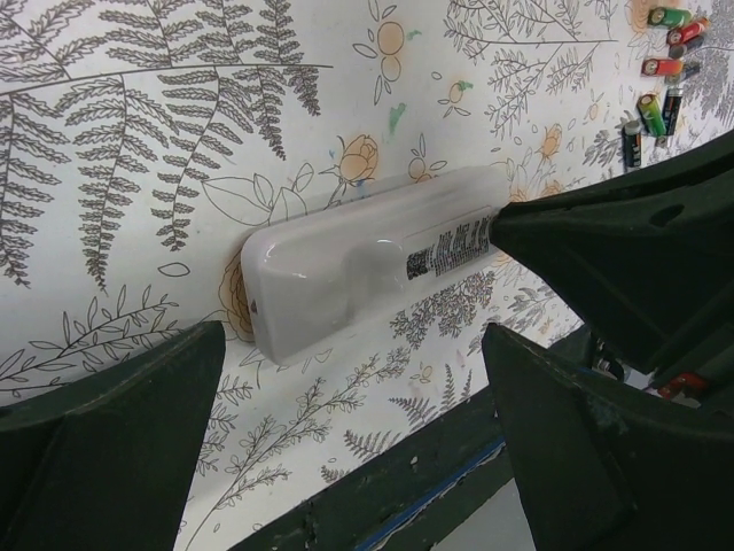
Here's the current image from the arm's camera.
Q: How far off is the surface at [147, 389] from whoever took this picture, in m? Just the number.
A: 0.096
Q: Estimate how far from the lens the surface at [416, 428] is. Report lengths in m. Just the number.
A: 0.255
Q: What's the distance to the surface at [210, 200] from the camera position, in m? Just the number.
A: 0.137
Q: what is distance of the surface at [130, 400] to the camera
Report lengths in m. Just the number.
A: 0.089
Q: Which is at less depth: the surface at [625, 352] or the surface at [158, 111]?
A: surface at [158, 111]
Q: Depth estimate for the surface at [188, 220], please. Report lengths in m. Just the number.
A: 0.135
